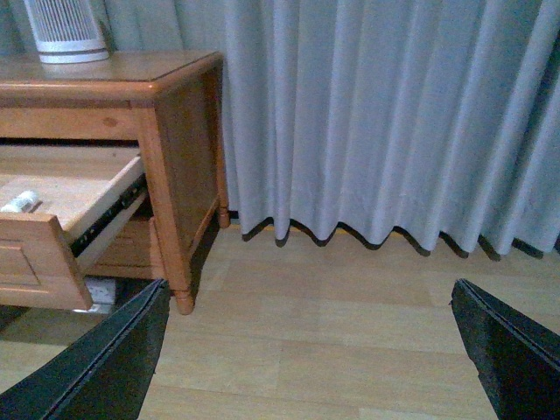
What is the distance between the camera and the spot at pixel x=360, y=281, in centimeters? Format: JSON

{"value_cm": 88.0}

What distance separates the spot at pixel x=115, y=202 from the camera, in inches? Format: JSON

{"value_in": 20.3}

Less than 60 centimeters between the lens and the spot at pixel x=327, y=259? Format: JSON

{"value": false}

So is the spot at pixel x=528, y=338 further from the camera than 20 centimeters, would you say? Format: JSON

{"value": false}

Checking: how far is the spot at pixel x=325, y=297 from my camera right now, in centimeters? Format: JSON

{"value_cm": 83.5}

